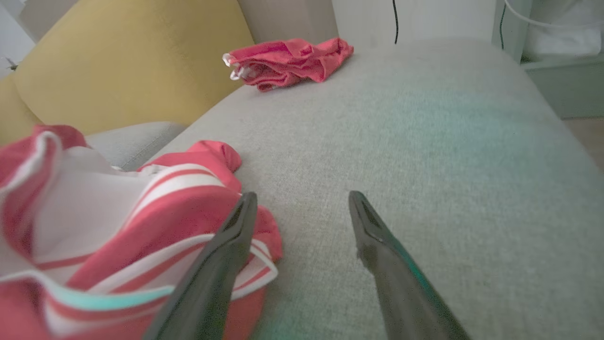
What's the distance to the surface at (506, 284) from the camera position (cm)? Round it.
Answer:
The z-distance from the camera to the surface at (506, 284) is 9 cm.
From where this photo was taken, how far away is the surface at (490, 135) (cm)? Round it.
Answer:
The camera is separated from the surface at (490, 135) by 15 cm.
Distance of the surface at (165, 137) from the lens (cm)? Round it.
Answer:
In camera coordinates, the surface at (165, 137) has a depth of 56 cm.
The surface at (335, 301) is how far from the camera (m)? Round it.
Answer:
From where the picture was taken, the surface at (335, 301) is about 0.10 m away.
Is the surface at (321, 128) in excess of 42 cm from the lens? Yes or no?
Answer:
no
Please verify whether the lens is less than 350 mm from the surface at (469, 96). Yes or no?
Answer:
yes
